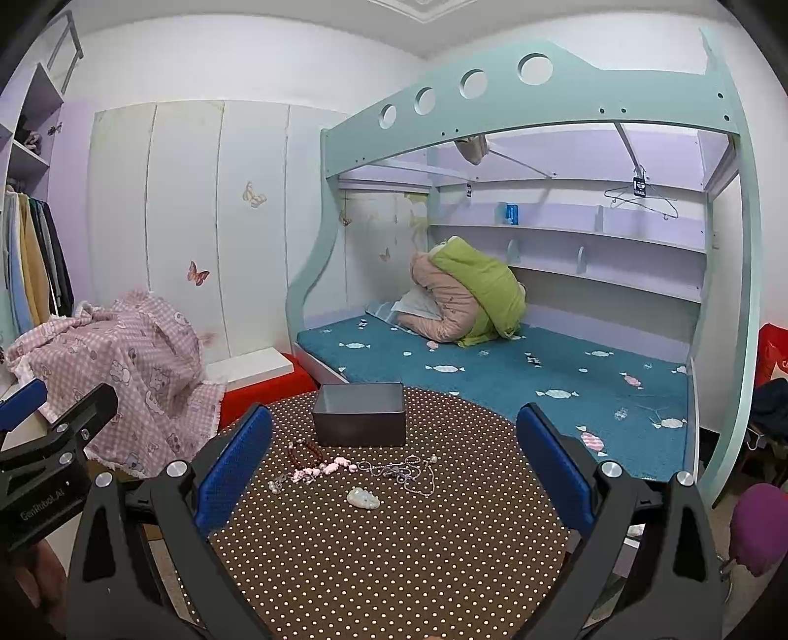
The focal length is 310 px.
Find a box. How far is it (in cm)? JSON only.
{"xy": [360, 414], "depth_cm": 43.5}
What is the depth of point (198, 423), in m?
1.066
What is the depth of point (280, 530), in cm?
28.6
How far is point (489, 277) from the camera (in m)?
1.542
